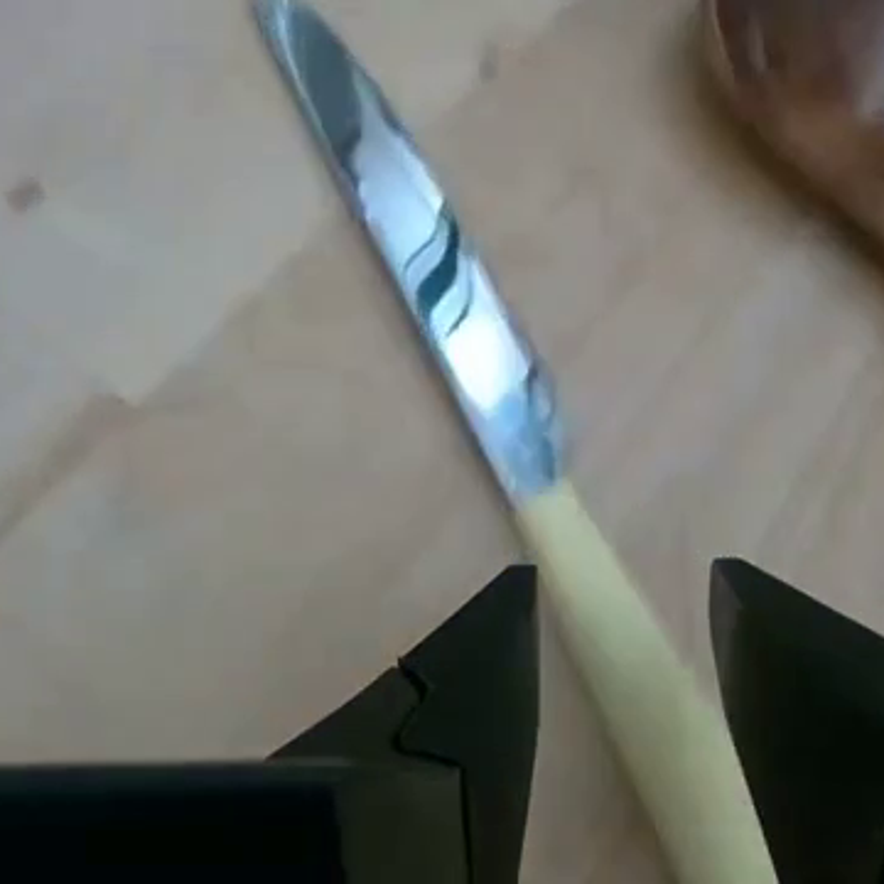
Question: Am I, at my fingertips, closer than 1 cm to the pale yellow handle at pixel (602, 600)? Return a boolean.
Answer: False

